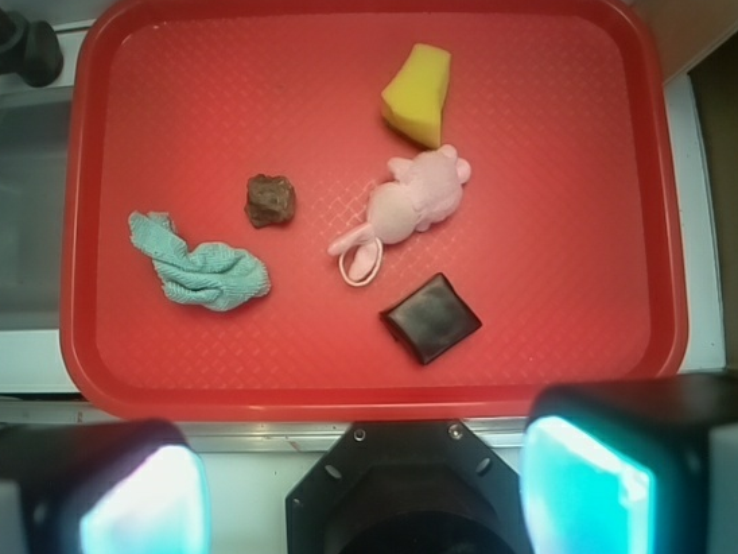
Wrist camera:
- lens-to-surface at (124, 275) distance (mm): 294
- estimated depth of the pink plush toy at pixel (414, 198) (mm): 261
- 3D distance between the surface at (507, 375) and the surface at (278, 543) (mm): 184
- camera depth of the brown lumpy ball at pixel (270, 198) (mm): 269
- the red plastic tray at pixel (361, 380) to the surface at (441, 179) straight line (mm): 134
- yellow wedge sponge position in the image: (419, 95)
